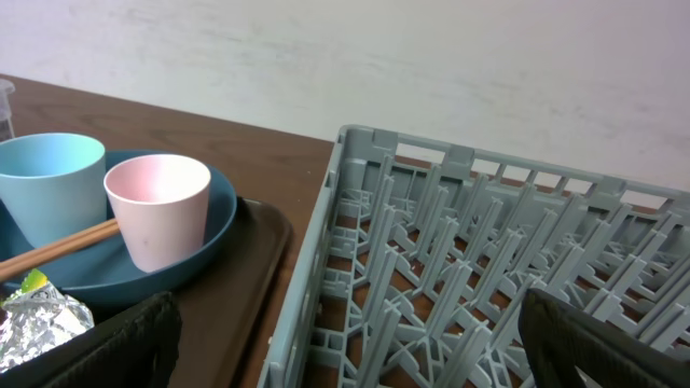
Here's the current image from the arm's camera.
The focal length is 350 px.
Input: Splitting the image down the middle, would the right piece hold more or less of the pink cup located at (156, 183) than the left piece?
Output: less
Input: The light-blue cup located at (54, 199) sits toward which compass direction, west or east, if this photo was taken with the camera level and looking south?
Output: east
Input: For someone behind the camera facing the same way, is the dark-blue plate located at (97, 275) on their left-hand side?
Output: yes
